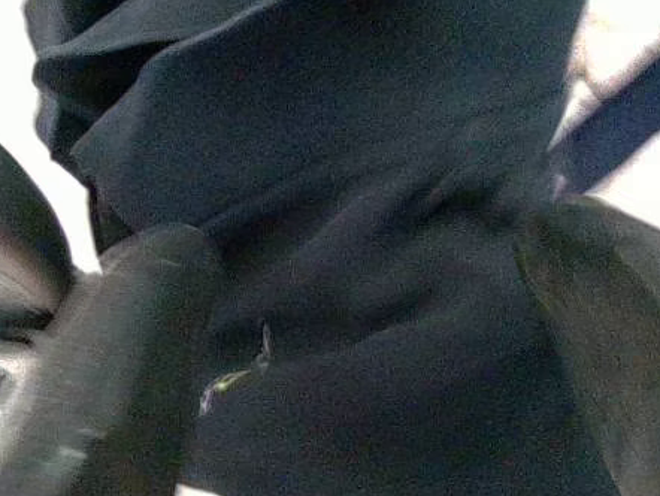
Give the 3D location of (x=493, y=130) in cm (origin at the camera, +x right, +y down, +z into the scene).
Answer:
(2.9, -2.1, 11.0)

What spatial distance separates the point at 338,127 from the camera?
11.3 cm

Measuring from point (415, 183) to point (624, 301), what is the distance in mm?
46

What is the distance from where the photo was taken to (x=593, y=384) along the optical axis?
3.30 inches

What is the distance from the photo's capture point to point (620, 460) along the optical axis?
0.078m

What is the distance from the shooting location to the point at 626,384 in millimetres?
77

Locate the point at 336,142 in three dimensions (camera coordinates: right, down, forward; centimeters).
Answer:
(0.1, -2.0, 11.4)

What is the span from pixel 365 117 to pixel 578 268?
4.6 cm

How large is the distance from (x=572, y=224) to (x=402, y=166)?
0.034m

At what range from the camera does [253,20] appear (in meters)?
0.103

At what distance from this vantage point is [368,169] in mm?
114

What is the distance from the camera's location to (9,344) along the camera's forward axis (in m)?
0.372

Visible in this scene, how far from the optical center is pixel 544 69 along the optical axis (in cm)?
11.0

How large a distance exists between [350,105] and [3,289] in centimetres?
30.9

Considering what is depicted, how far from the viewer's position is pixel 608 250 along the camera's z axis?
78 mm

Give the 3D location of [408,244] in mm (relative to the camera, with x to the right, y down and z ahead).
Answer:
(14, -1, 113)

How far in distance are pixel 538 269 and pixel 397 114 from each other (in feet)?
0.120
